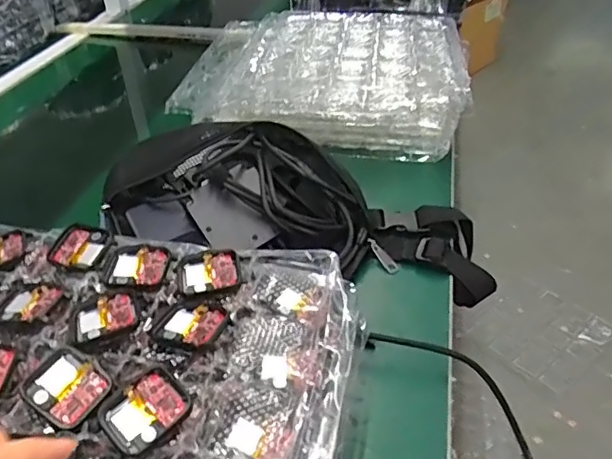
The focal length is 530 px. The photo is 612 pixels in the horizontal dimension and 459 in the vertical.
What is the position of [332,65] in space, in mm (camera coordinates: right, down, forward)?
(34, -212, 683)

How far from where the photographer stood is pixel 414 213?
0.575m

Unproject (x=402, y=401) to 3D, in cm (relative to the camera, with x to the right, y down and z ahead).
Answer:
(7.5, 13.4, 42.4)

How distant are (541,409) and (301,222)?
930 millimetres

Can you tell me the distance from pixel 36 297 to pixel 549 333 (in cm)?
124.0

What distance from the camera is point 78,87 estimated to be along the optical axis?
4.072 feet

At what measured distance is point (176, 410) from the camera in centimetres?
28.6

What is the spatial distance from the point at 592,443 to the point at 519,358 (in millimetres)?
220

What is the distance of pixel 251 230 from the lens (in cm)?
48.3

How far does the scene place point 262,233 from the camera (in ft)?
1.590

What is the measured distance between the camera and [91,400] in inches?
11.67

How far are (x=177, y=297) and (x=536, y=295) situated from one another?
1219 mm

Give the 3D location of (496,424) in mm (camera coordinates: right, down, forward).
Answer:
(381, 390, 1104)

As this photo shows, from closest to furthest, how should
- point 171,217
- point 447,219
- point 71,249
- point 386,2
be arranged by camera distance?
1. point 71,249
2. point 171,217
3. point 447,219
4. point 386,2

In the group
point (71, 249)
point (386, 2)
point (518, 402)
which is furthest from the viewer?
point (518, 402)

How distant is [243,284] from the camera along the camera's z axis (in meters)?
0.358

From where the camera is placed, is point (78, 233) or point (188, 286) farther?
point (78, 233)

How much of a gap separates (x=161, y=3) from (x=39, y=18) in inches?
21.89

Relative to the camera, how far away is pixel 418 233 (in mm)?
559

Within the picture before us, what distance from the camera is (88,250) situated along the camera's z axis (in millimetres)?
383

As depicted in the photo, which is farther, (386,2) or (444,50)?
(386,2)

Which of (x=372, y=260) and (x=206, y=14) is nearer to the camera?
(x=372, y=260)

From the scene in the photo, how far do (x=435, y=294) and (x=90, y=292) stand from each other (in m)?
0.304
